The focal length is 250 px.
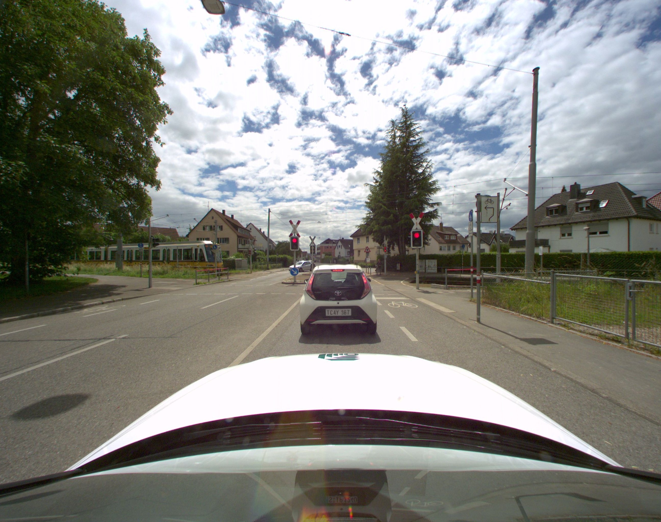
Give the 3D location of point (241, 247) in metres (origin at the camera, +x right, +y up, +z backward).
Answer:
(-20.89, 2.66, -55.13)

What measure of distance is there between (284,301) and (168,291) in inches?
318

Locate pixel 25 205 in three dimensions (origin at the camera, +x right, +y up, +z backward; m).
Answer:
(-10.95, 1.89, -8.75)

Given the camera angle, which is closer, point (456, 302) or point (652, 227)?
point (456, 302)

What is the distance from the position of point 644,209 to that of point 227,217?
70582 millimetres

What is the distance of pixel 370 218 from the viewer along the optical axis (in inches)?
1073

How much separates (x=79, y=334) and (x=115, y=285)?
12117 millimetres

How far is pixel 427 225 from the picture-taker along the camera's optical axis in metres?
26.4

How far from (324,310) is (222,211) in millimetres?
61559

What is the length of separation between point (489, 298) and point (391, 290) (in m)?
5.78

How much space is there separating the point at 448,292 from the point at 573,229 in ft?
101

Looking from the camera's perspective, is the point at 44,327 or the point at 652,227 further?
the point at 652,227

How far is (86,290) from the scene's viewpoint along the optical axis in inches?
502

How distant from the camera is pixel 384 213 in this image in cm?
2553

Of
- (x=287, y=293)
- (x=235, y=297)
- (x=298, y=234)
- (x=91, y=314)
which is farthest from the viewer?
(x=298, y=234)

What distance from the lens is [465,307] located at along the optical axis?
7760 mm

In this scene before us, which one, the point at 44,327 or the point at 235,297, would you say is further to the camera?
the point at 235,297

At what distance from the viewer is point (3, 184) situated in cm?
736

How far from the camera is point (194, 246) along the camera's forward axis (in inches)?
1006

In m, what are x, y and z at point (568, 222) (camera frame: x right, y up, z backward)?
(28.76, 4.47, -30.53)

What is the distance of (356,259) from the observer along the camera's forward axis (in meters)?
57.5

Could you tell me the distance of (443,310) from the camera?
757 centimetres

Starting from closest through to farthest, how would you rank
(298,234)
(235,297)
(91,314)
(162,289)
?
(91,314) < (235,297) < (162,289) < (298,234)
